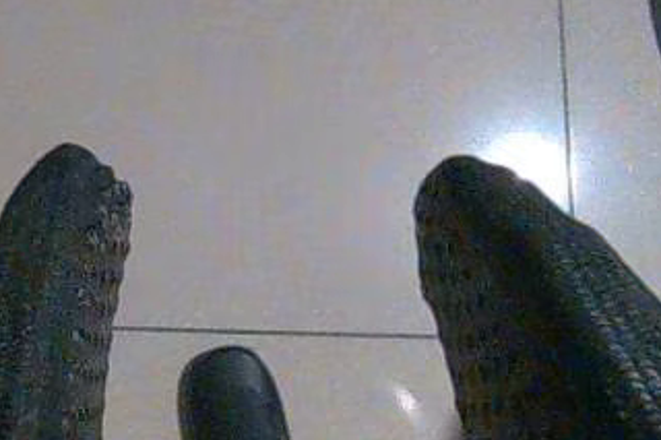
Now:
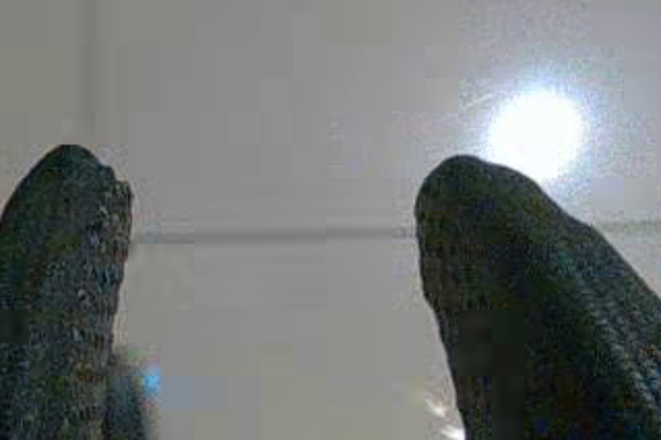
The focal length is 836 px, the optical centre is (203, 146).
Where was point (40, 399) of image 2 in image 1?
on the gripper
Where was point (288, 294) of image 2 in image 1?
hidden
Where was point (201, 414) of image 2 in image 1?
out of view
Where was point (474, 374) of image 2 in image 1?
on the gripper
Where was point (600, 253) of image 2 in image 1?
on the gripper
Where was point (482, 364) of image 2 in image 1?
on the gripper
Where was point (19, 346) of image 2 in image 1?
on the gripper
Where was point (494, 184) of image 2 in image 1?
on the gripper
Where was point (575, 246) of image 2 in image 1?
on the gripper
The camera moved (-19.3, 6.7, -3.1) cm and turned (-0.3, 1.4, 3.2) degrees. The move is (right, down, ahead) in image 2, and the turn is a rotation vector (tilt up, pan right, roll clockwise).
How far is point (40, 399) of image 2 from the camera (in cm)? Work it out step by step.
In image 1: it moves with the camera, so can't triangulate
Depth by eye: about 6.7 cm
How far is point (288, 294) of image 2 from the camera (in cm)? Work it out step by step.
In image 1: hidden, so can't triangulate
Depth by eye: about 62.8 cm
